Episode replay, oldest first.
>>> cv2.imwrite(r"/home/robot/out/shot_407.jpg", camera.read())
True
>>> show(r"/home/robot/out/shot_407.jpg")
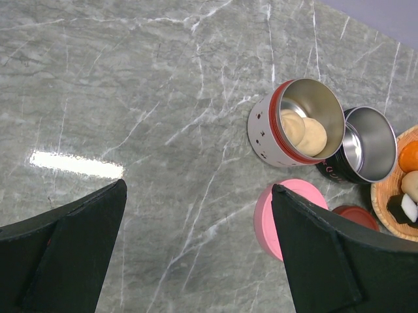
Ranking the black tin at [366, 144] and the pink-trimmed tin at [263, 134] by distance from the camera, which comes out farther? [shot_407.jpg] The black tin
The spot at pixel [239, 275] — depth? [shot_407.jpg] 0.346 metres
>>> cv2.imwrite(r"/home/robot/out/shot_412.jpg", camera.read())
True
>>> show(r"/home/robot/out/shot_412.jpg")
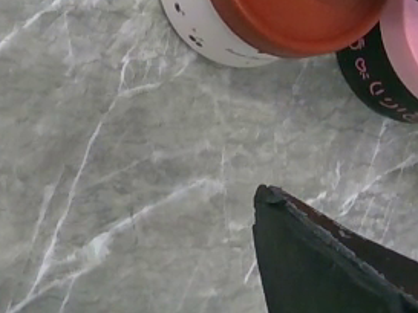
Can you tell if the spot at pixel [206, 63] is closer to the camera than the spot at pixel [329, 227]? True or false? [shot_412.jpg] False
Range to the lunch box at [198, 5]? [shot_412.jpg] 0.344 metres
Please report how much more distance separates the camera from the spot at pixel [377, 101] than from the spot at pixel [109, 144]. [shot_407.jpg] 0.190 metres
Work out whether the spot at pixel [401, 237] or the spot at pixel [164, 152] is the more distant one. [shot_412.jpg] The spot at pixel [401, 237]
